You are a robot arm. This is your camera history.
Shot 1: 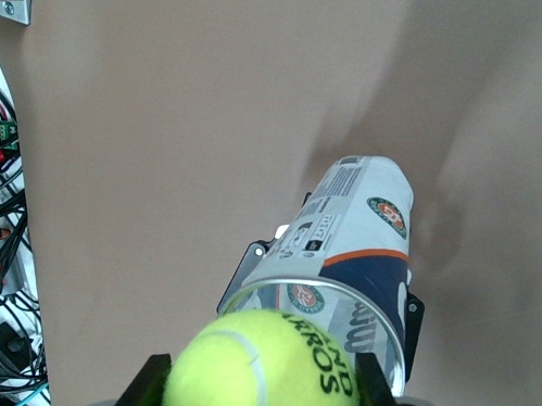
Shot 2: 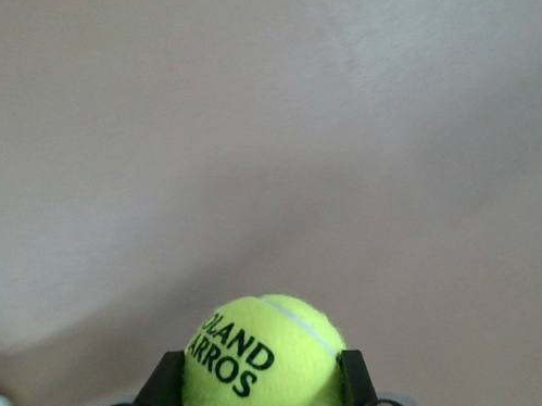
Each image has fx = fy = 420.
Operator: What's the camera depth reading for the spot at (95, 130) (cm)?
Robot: I'd say 33.5 centimetres.
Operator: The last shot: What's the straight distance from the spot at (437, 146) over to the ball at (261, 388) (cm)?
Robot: About 24.3 centimetres.
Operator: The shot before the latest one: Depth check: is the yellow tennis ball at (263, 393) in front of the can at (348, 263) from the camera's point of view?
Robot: Yes
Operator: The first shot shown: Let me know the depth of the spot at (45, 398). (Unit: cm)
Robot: It's roughly 75.1 centimetres from the lens.
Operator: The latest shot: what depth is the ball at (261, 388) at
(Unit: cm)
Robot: Maybe 13.4 centimetres.
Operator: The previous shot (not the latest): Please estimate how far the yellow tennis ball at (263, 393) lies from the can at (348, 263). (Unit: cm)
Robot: Somewhere around 7.0 centimetres.
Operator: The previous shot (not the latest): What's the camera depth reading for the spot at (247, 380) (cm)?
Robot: Depth: 12.0 centimetres.
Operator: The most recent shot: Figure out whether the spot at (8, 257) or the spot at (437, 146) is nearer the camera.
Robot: The nearer one is the spot at (437, 146).
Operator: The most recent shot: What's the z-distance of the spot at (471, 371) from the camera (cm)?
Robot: The depth is 34.4 centimetres.
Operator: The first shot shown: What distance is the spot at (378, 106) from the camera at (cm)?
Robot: The camera is 31.6 centimetres from the spot at (378, 106).
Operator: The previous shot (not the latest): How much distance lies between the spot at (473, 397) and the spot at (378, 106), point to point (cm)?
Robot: approx 29.0 centimetres
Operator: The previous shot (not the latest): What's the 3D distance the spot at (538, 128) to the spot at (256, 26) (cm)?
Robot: Approximately 21.8 centimetres.
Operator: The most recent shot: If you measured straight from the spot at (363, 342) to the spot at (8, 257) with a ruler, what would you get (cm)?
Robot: My estimate is 30.9 centimetres.
